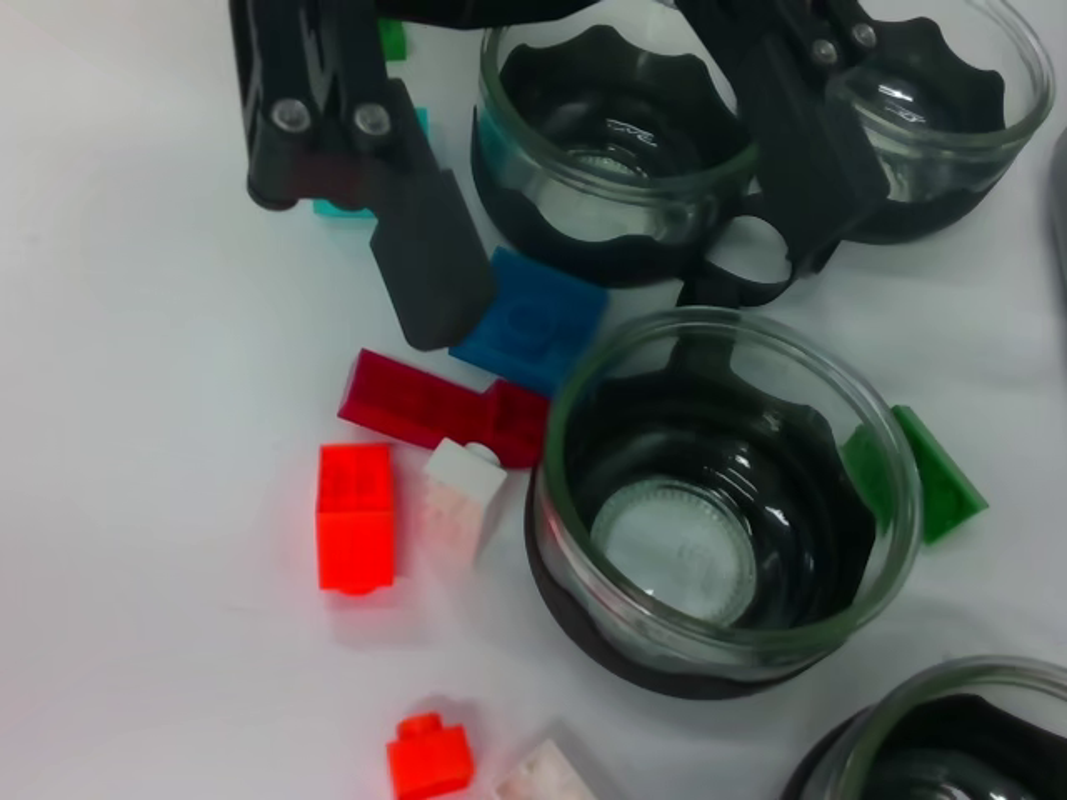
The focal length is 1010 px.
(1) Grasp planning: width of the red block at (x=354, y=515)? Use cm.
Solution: about 1.6 centimetres
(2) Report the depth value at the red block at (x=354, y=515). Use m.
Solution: about 0.217 metres
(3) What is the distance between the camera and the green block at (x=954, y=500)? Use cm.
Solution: about 24.8 centimetres
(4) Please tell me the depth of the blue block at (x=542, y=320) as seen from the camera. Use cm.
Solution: about 25.9 centimetres
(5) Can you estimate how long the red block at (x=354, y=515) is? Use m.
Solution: about 0.034 metres
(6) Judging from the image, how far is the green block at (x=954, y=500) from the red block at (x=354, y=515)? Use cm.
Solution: about 14.4 centimetres
